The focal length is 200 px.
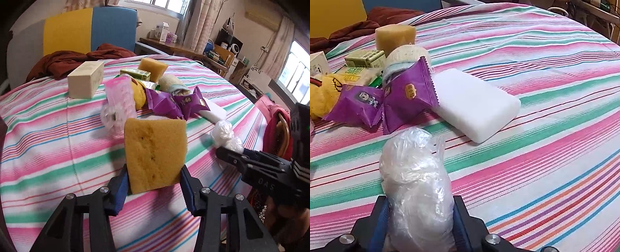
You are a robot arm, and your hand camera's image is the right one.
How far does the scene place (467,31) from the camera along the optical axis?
37.1 centimetres

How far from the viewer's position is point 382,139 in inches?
6.77

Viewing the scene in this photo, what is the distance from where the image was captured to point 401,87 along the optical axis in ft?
0.543

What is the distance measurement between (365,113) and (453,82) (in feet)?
0.309

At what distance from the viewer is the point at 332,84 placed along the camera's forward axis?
193 millimetres

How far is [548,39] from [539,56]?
0.096 metres

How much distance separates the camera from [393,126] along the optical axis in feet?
0.586

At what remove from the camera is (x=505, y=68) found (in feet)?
0.850

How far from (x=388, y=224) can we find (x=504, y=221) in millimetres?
73

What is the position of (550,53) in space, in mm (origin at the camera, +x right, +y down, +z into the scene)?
(149, -122, 301)

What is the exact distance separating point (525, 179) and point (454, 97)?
0.094 meters

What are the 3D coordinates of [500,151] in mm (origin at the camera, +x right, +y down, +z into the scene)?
(29, 20, 159)

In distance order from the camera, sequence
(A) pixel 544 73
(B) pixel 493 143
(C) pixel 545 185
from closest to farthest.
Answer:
1. (C) pixel 545 185
2. (B) pixel 493 143
3. (A) pixel 544 73

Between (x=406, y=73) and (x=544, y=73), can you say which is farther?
(x=544, y=73)

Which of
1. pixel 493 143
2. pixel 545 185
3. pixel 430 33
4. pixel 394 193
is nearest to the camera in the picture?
pixel 394 193

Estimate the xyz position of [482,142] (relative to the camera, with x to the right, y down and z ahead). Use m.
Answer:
(0.015, 0.013, 0.166)

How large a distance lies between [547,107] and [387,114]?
162 mm

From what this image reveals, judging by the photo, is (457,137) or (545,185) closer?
(545,185)

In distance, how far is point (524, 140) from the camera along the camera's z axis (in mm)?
167

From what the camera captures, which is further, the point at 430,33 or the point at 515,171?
the point at 430,33

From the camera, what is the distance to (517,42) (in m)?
0.329

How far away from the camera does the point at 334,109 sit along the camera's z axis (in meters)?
0.169

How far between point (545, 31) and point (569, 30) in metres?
0.097
